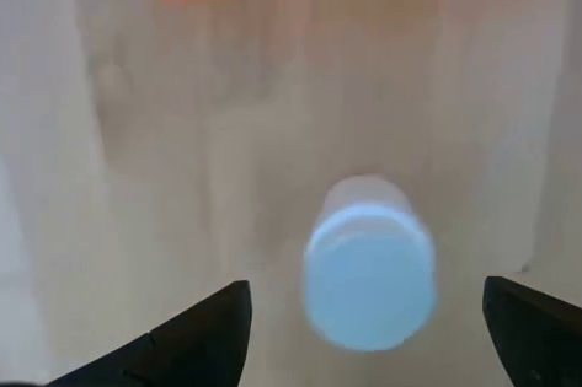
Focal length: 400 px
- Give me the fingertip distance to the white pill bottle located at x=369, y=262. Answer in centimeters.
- 1.9 centimeters
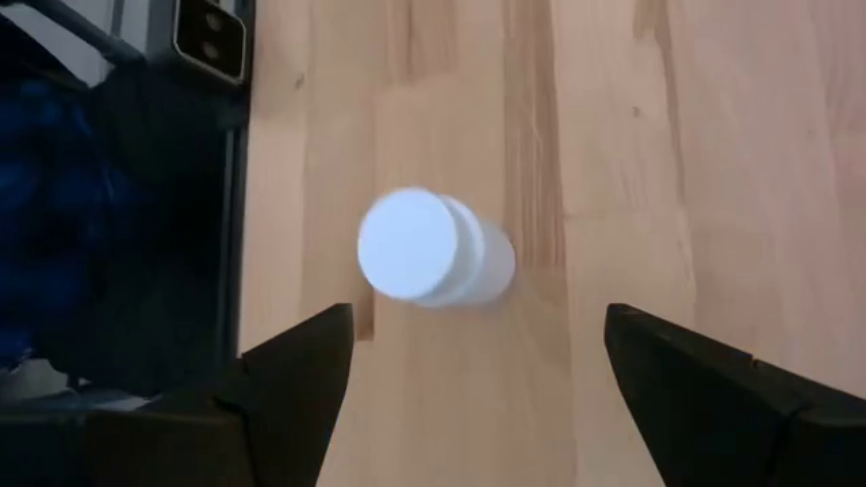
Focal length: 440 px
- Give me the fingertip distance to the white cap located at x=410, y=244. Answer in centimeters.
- 3.7 centimeters
